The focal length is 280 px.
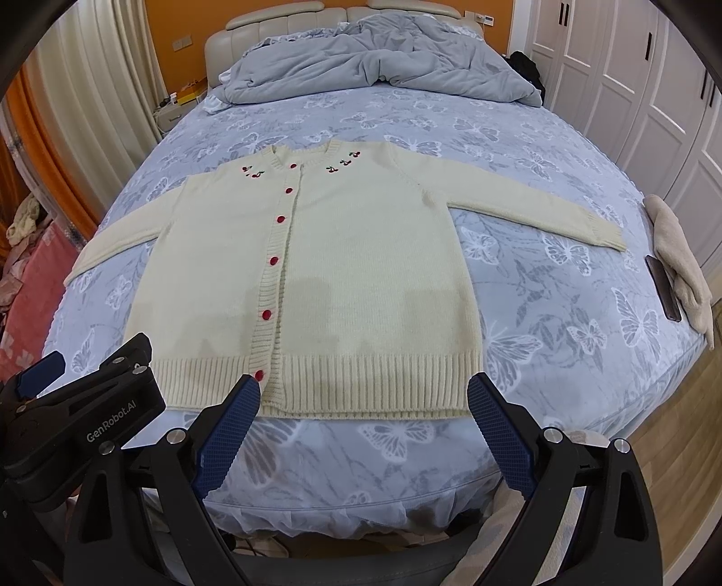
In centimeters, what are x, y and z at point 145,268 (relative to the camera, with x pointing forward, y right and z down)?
(37.0, -36.8, -6.0)

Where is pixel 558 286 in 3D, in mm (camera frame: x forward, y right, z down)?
(340, 291, -25)

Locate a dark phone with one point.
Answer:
[664,289]

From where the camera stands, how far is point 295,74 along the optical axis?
0.805 meters

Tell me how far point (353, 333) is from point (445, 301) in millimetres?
117

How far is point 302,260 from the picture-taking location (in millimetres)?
358

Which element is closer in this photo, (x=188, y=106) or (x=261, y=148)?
(x=261, y=148)

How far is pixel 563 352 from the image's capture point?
0.942ft

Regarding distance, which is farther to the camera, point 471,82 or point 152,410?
point 471,82

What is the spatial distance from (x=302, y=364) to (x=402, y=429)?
0.124 meters

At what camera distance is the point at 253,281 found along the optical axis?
34.3 cm

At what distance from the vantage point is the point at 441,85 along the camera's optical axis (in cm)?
80.3

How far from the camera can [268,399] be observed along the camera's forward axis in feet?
0.877

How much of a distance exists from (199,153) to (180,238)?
0.382 meters

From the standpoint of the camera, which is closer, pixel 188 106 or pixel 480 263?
pixel 480 263

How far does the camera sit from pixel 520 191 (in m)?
0.462

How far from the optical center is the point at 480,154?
535 millimetres

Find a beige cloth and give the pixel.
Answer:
(682, 266)

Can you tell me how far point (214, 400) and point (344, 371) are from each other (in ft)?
0.493
